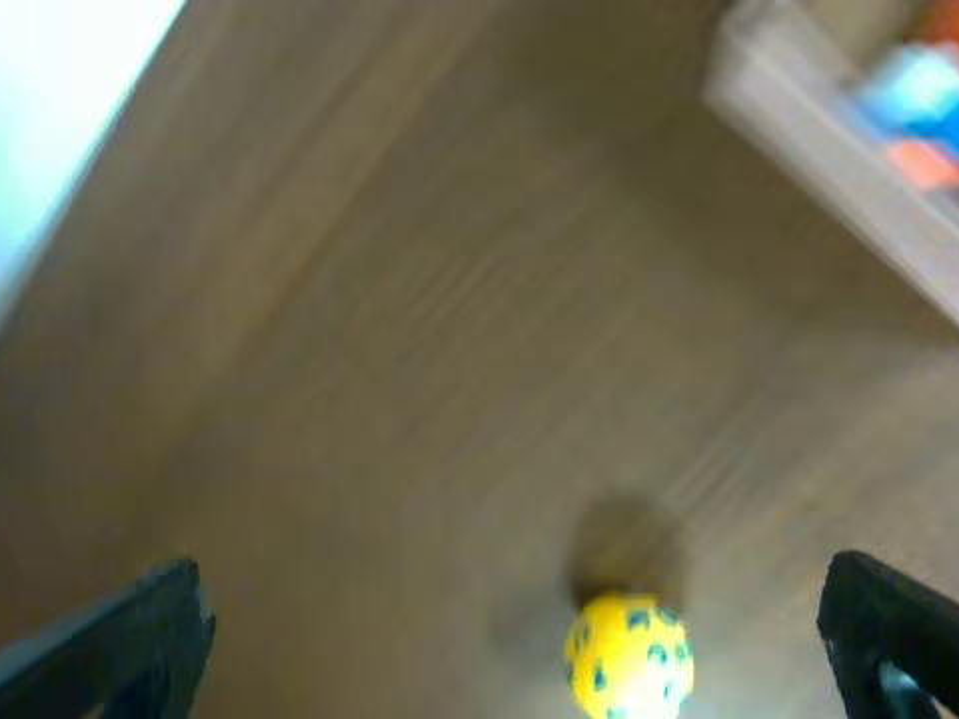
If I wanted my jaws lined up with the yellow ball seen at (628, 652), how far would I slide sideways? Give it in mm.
53 millimeters right
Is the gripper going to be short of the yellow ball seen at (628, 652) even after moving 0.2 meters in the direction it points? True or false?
False
